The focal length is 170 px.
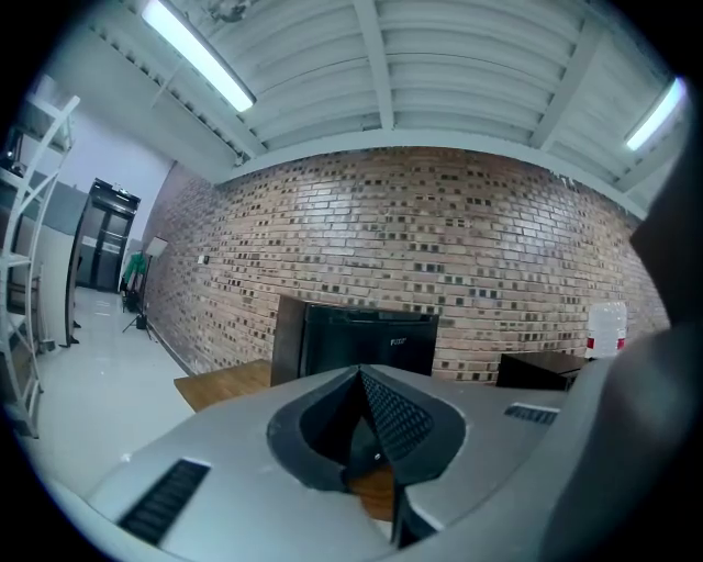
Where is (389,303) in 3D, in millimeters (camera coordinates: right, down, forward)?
(196, 168, 953)

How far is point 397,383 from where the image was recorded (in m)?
0.077

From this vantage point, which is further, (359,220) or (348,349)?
(359,220)

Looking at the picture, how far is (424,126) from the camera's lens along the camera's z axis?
3.969ft

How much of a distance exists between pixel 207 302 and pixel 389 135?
2.371 m

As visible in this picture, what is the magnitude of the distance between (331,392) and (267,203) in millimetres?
1675

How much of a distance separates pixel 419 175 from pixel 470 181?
37.8 cm

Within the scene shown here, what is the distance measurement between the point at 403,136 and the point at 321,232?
109.2cm

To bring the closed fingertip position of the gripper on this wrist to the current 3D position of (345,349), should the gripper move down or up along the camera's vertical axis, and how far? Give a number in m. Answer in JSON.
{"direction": "down", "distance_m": 0.088}

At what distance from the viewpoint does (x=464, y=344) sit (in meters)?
0.807

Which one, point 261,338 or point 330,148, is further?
point 330,148

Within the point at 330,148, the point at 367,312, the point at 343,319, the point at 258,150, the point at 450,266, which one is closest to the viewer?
the point at 343,319

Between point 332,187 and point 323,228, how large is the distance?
36.6cm

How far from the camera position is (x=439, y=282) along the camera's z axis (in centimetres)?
90.3

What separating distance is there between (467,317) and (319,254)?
1016 millimetres

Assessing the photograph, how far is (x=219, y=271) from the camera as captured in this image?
4.516ft

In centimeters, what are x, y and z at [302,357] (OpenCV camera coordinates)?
(-9.6, 14.9, 27.2)

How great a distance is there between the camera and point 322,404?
6.5 centimetres

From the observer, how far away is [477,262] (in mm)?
864

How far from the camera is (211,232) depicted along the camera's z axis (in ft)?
5.048

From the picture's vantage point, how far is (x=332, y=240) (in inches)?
43.95

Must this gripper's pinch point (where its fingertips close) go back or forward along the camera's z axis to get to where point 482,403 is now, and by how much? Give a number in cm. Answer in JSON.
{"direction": "back", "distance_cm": 6.3}

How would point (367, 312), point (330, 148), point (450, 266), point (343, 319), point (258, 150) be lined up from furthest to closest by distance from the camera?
point (258, 150)
point (330, 148)
point (450, 266)
point (367, 312)
point (343, 319)

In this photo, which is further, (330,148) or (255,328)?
(330,148)

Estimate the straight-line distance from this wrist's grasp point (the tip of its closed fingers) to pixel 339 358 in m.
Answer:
0.209

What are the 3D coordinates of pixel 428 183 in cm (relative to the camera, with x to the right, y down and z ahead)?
(50.8, -63.7, 101.9)

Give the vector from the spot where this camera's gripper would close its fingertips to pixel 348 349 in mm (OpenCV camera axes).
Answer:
(-22, 89, 190)
